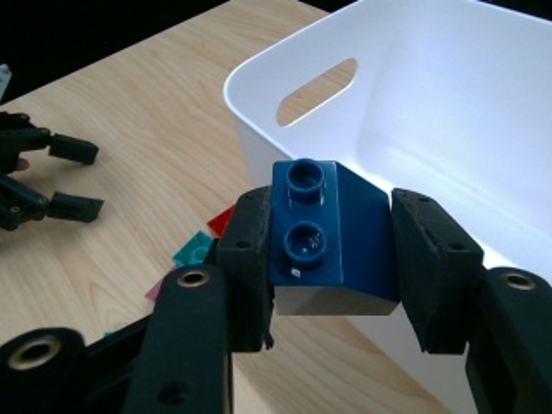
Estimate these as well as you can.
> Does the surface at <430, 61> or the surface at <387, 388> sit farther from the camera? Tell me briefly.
the surface at <430, 61>
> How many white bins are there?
There is one white bin.
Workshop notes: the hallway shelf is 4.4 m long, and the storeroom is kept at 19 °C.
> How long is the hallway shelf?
The hallway shelf is 4.4 m long.
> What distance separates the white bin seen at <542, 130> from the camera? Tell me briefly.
The depth is 24.3 centimetres.
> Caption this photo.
A robot gripper lifts a toy piece above a wooden table next to an open container.
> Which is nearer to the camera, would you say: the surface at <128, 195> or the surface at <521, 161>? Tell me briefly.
The surface at <521, 161> is closer.
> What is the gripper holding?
A dark blue toy brick
